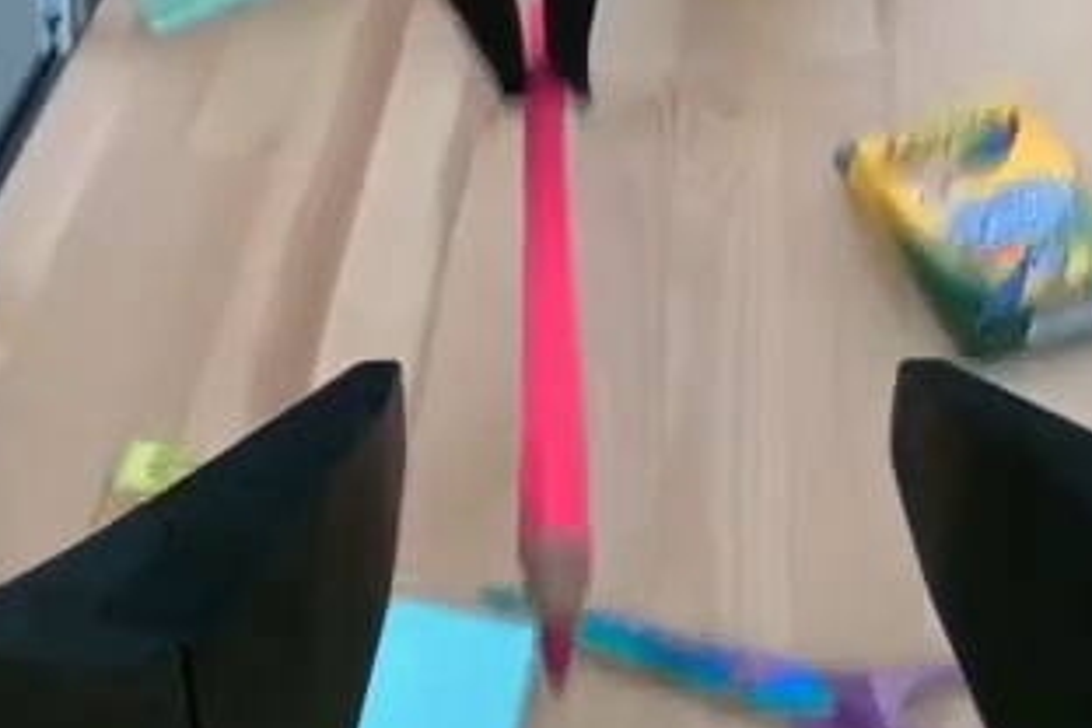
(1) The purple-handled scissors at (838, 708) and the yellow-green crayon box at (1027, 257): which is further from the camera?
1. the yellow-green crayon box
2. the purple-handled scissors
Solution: 1
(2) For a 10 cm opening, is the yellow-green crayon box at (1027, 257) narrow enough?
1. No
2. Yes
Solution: 2
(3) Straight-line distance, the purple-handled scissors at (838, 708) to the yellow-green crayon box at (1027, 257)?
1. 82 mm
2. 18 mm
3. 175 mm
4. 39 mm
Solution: 3
